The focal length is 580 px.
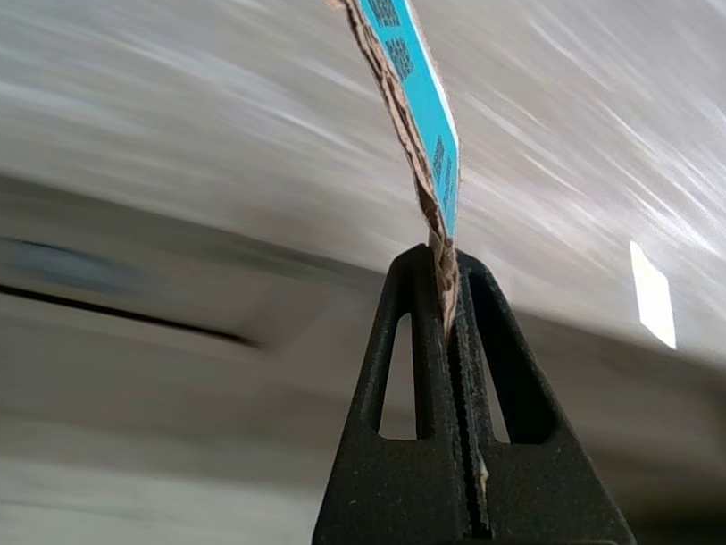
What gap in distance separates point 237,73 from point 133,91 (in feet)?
0.171

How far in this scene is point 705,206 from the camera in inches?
15.86

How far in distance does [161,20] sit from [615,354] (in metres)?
0.305

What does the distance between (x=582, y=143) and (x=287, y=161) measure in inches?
8.17

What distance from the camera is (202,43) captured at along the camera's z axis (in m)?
0.293

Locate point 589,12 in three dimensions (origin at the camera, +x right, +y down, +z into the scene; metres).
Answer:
(0.178, -0.205, 0.454)

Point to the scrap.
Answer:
(413, 96)

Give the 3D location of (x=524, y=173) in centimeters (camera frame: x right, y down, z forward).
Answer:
(9.6, -5.9, 34.5)

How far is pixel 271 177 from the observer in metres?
0.275

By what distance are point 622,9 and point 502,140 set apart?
0.752 feet

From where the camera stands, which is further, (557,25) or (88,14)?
(557,25)

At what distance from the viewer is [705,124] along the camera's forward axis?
0.450 meters

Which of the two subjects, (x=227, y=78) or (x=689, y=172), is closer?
(x=227, y=78)

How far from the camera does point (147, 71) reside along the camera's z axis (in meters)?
0.273

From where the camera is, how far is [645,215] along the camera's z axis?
0.373 meters

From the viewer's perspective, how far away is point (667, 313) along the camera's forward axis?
1.120 feet

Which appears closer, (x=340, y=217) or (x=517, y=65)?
(x=340, y=217)

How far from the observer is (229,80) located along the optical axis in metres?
0.290
